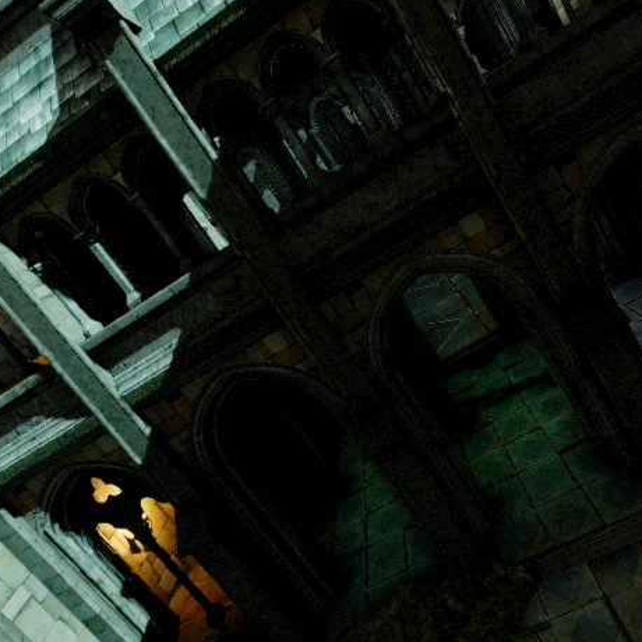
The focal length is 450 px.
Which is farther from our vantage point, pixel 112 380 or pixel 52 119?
pixel 112 380

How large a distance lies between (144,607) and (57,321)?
5789 mm

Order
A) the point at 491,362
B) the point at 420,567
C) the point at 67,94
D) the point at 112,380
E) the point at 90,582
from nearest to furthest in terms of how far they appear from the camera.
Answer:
the point at 67,94 < the point at 112,380 < the point at 420,567 < the point at 90,582 < the point at 491,362

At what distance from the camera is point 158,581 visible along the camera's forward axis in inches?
406

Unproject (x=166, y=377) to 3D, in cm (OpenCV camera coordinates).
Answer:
(-217, 76, 664)

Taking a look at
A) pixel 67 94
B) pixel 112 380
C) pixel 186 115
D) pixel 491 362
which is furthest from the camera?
pixel 491 362

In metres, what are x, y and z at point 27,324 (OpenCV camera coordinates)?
(-4.05, 0.00, 6.51)

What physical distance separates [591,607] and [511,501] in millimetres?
1940

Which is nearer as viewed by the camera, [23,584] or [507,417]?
[23,584]

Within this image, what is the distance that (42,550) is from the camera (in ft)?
26.8

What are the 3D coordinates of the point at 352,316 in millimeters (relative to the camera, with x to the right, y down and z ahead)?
(467, -106, 6328)

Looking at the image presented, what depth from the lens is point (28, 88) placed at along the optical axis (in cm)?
618

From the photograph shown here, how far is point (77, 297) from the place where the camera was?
7.29m

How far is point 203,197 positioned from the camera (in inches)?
222

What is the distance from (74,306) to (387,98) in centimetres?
800

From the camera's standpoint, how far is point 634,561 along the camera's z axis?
6129mm

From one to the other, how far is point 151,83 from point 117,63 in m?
0.44

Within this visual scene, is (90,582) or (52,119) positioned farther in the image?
(90,582)

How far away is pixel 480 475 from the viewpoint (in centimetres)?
867

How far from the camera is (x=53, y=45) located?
6242 millimetres

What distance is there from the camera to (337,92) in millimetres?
10383

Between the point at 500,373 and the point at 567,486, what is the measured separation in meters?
3.86

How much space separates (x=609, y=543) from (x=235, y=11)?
8.58 m
